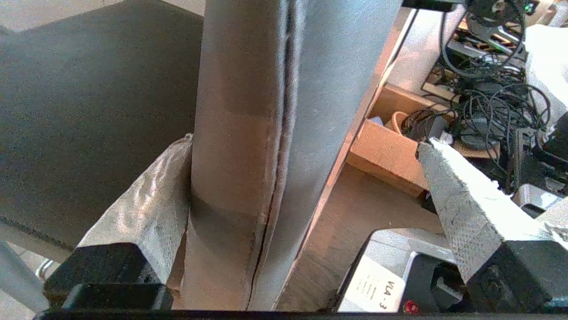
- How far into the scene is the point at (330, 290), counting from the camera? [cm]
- approx. 78 centimeters
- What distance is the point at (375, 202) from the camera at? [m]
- approx. 1.05 meters
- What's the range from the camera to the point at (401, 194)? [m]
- approx. 1.11 meters
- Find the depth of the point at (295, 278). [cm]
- approx. 79 centimeters
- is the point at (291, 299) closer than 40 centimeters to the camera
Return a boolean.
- false
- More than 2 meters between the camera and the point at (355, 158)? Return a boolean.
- false
